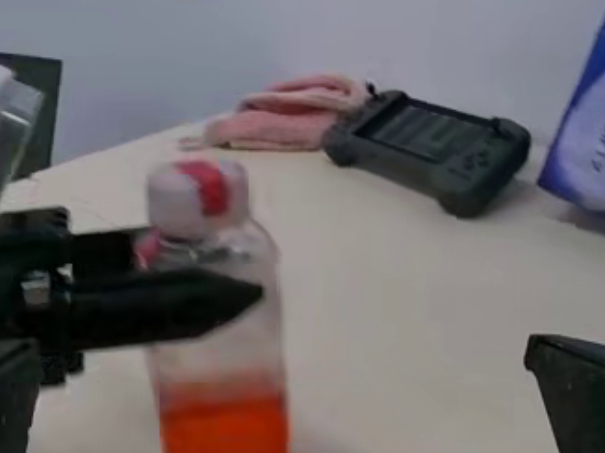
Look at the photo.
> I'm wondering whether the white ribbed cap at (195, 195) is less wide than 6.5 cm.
yes
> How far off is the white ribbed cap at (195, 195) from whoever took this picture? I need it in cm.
25.6 cm
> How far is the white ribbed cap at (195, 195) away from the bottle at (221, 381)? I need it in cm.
7.2 cm
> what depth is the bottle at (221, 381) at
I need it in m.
0.280 m
